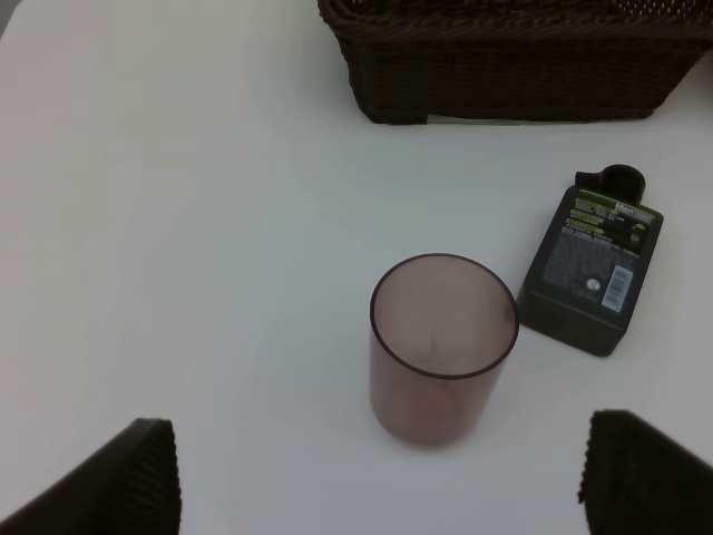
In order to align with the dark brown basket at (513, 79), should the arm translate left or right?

Right.

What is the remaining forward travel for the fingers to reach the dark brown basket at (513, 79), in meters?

0.379 meters.

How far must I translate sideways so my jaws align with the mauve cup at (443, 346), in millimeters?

42 millimeters right.

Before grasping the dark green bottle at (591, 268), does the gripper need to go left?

No.

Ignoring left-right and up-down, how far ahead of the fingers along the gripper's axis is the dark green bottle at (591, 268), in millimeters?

262 millimeters.

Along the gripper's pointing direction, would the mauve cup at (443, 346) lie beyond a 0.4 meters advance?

No.

